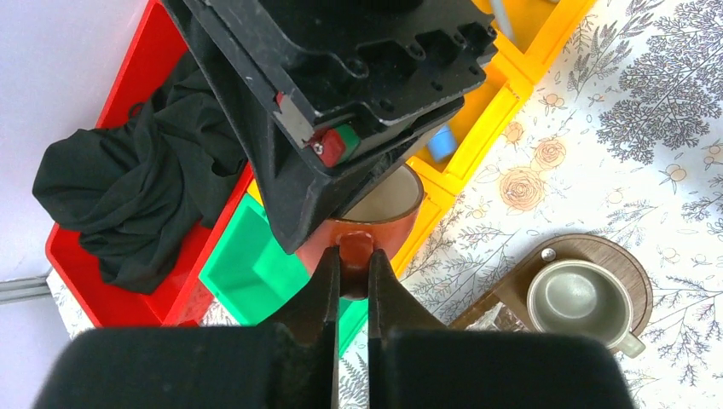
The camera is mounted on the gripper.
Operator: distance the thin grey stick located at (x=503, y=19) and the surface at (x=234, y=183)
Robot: 32.1 cm
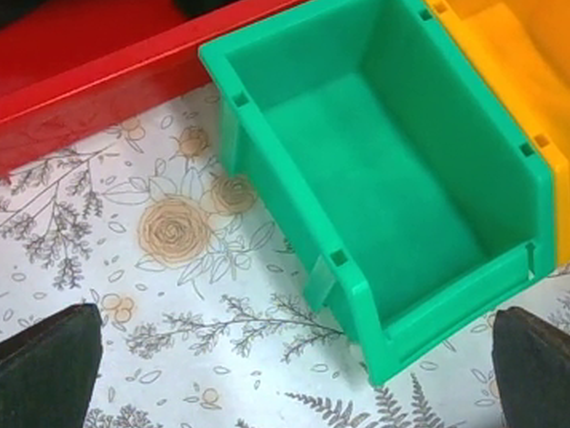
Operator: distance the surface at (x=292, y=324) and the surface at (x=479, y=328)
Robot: 10.5 cm
